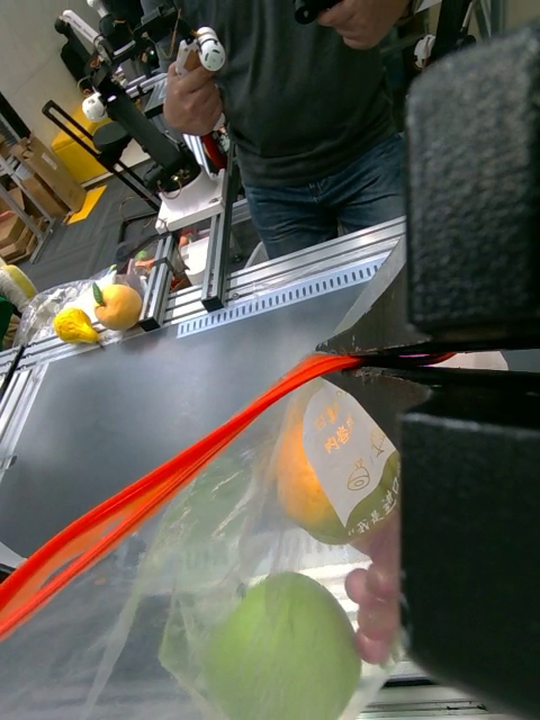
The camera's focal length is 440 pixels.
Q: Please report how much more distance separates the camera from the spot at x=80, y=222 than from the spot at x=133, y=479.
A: Roughly 116.6 in farther from the camera.
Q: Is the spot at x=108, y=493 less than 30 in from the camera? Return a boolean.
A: True
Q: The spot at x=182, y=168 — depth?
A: Around 33.6 in.
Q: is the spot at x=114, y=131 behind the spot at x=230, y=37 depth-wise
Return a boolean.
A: True
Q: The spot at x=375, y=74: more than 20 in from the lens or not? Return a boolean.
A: True
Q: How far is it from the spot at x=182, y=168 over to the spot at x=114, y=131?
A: Looks like 79.5 in.
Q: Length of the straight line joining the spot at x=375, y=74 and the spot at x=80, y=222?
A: Roughly 125.8 in.
